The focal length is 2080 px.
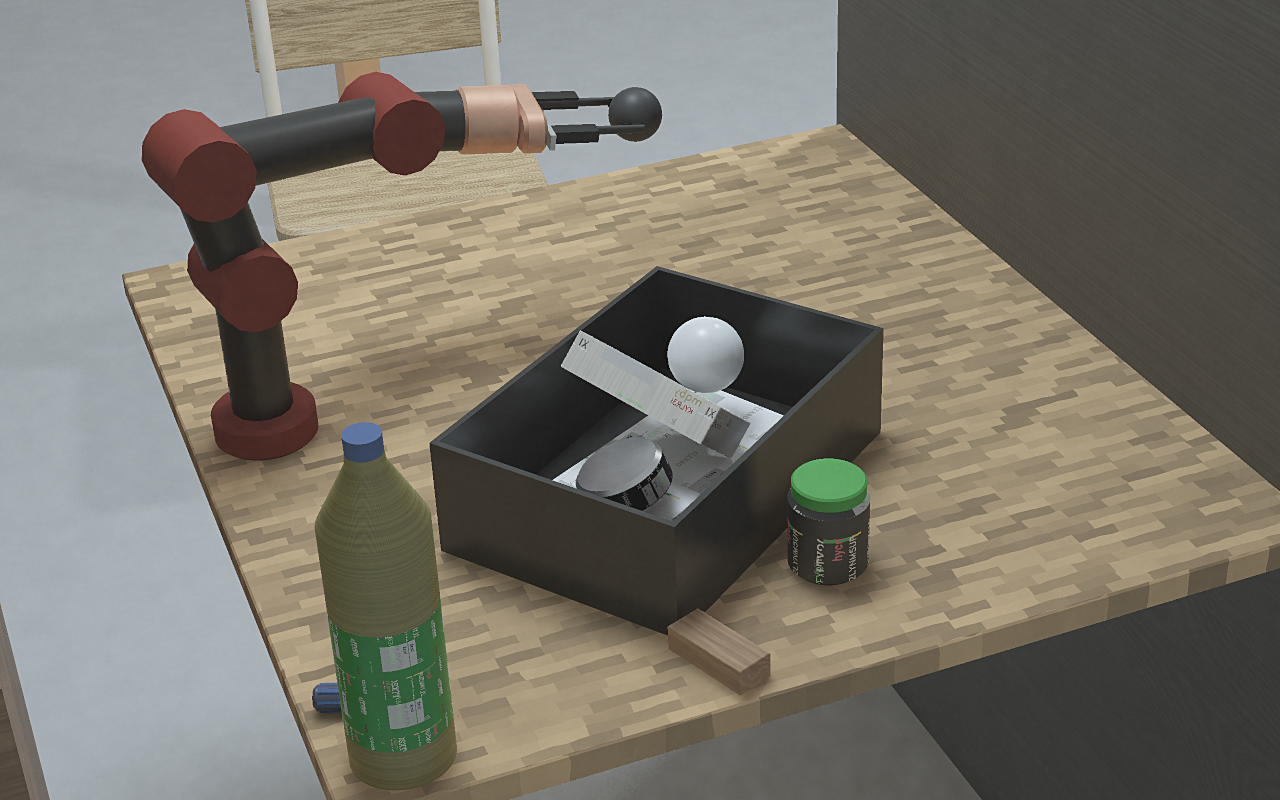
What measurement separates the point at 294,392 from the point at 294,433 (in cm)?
6.1

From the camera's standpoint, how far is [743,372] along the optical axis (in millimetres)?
2125

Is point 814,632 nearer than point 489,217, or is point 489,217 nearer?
point 814,632

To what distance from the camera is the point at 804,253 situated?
7.855 ft

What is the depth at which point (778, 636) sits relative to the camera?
1802 mm

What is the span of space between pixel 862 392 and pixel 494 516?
389 mm

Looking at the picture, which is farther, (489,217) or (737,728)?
(489,217)

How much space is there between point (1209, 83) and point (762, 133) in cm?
267.2

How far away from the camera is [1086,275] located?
2198mm

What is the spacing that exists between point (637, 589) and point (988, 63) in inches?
32.34

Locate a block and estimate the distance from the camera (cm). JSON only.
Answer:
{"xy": [719, 651], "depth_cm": 174.7}

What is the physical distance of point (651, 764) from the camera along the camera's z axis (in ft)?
9.331

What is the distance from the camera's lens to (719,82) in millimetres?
4801

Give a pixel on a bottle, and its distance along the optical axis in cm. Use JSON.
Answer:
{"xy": [385, 619], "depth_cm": 156.4}

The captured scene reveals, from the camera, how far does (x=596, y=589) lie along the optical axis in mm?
1832

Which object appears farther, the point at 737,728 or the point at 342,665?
the point at 737,728

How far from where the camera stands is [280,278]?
198.6 centimetres

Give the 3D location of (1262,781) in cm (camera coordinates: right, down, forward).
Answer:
(63.0, 38.6, 210.2)

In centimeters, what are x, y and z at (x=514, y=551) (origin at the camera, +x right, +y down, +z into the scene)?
(-11.3, 13.6, 187.0)
